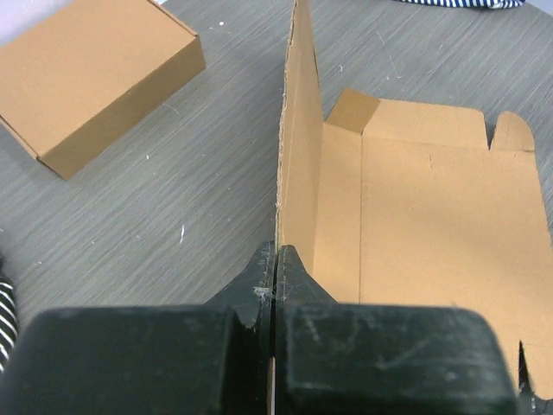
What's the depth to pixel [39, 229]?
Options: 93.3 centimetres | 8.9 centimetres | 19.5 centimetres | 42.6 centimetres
42.6 centimetres
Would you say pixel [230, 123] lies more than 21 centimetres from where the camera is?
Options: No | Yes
Yes
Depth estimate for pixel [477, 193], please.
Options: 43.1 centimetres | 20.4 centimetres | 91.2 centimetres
43.1 centimetres
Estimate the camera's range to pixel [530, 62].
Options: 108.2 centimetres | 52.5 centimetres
52.5 centimetres
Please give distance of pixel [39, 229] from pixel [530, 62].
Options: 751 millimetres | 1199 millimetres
751 millimetres
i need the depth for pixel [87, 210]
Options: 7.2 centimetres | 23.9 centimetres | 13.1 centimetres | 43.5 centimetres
43.5 centimetres
